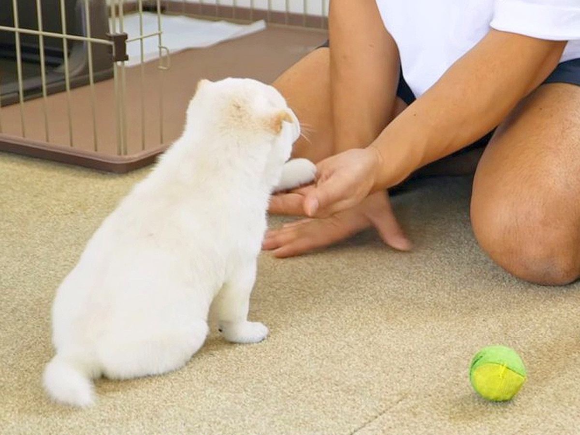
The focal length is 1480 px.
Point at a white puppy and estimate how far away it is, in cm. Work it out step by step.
Location: (178, 245)
Endpoints: (71, 403), (278, 92)
Size in the image = sqrt((278 - 71)**2 + (403 - 92)**2) = 374 px
True size ~ 37.0 cm
Depth = focal length * true size / size in the image = 1480 * 37.0 / 374 = 146.4 cm
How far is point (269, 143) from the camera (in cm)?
149.6
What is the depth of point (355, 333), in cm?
159.1
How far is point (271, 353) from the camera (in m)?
1.538
